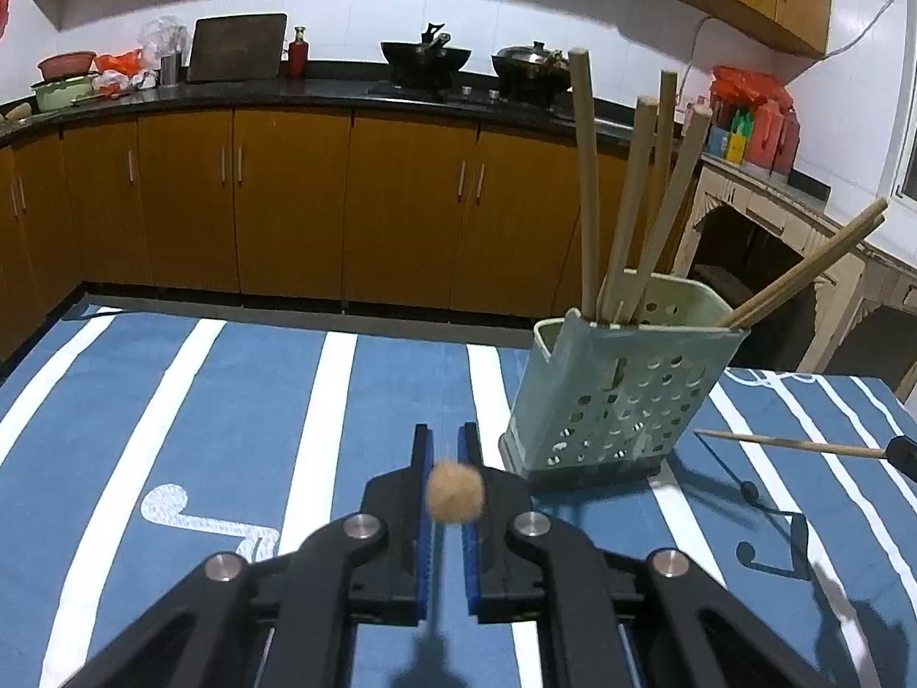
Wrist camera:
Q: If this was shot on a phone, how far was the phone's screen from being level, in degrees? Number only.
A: 55
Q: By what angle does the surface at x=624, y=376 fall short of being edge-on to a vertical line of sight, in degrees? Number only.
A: 5
